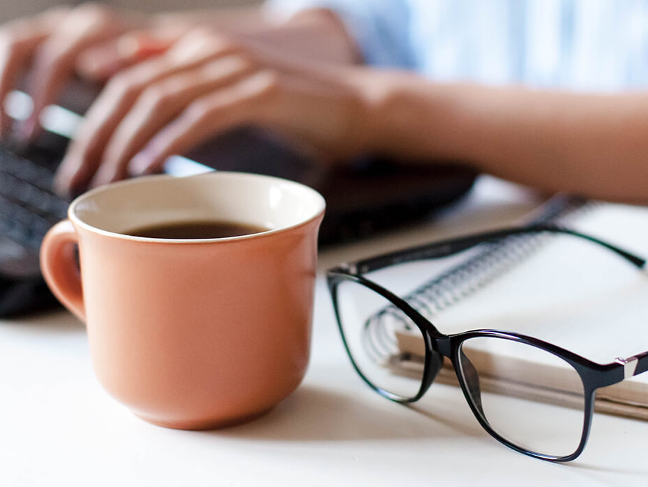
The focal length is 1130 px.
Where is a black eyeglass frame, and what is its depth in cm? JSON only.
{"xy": [569, 357], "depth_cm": 33.1}
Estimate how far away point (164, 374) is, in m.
0.34
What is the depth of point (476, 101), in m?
0.63
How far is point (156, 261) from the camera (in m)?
0.33
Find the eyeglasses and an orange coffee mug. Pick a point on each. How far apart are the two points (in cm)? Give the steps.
Eyeglasses: at (474, 353), depth ~ 37.0 cm
Orange coffee mug: at (192, 292), depth ~ 32.9 cm
Difference in the image plane ~ 8.8 cm
Depth difference = 37.0 - 32.9 = 4.1 cm
Total distance = sqrt(difference in the image plane**2 + depth difference**2) = sqrt(8.8**2 + 4.1**2) = 9.7 cm
